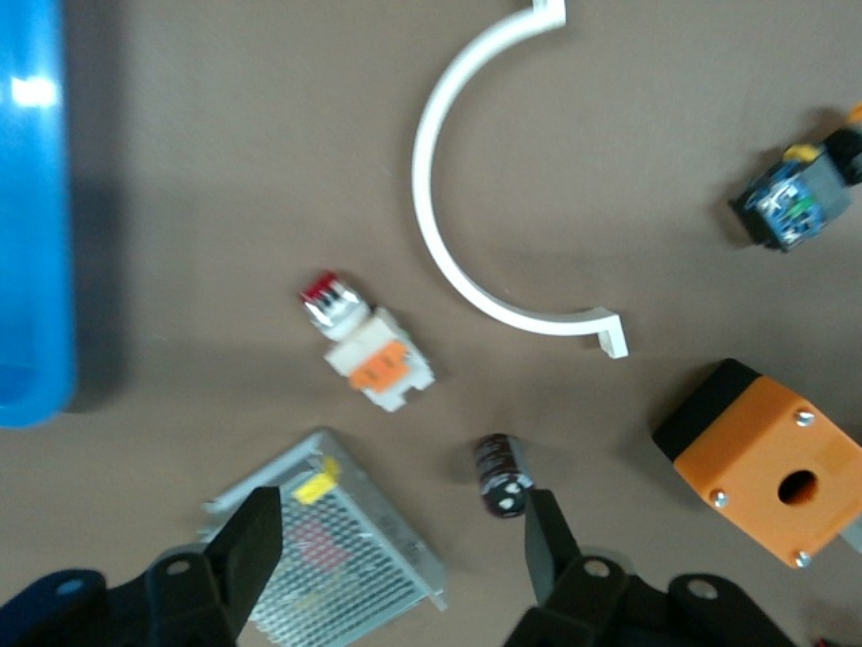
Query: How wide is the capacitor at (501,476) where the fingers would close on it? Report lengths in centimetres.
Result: ~2.7 centimetres
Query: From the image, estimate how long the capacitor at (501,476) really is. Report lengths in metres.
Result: ~0.051 metres
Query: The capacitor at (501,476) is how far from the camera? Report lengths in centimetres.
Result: ~28.1 centimetres
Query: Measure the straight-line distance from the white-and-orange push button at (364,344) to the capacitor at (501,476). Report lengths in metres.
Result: ~0.102 metres
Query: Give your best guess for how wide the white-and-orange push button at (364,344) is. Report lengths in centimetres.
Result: ~4.1 centimetres
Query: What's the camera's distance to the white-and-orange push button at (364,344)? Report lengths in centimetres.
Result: ~27.3 centimetres
